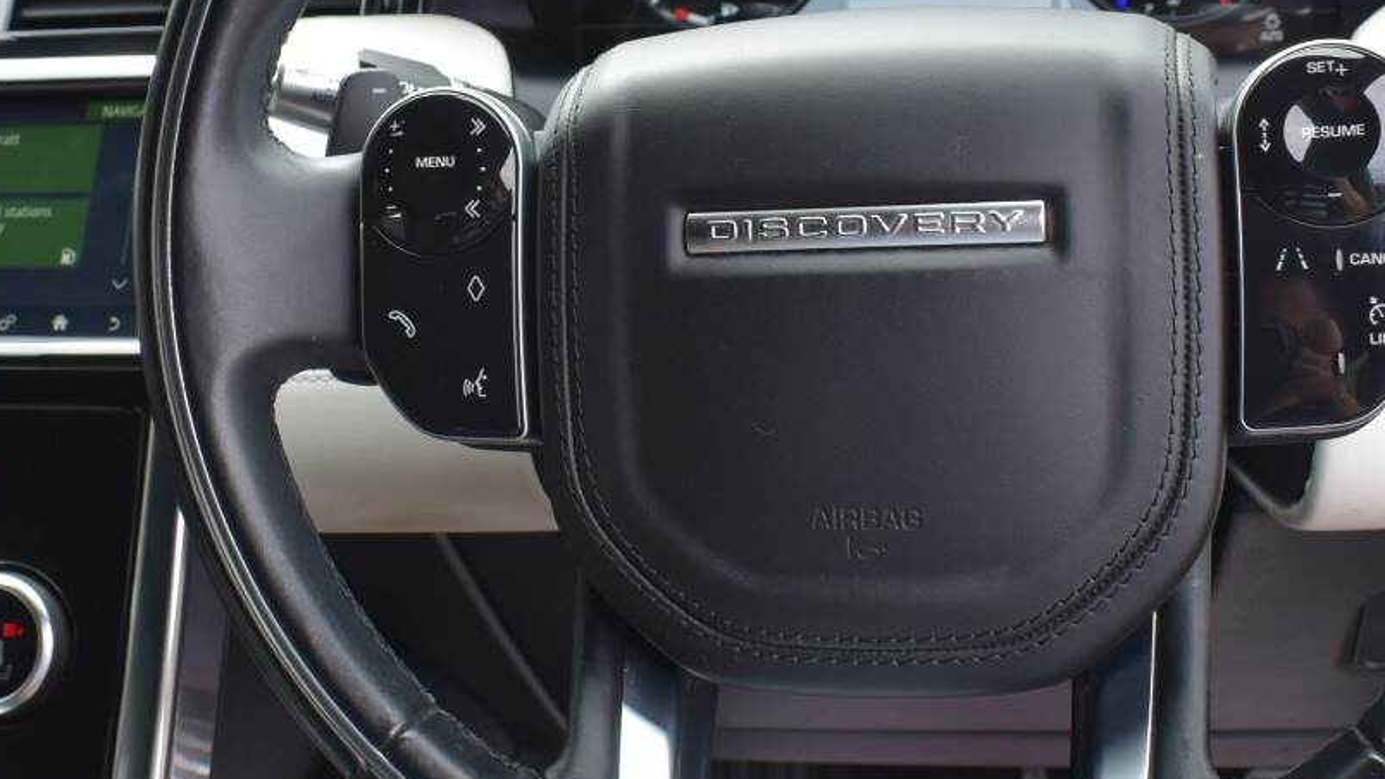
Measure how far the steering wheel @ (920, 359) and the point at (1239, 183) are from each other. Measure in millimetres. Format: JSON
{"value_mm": 87}

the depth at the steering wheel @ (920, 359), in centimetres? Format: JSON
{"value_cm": 76.0}

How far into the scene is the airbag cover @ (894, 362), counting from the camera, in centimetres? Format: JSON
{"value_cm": 76.0}

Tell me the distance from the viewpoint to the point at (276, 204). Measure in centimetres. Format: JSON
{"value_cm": 79.6}

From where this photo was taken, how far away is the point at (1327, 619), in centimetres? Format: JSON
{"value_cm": 108.1}

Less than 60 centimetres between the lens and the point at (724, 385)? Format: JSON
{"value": false}

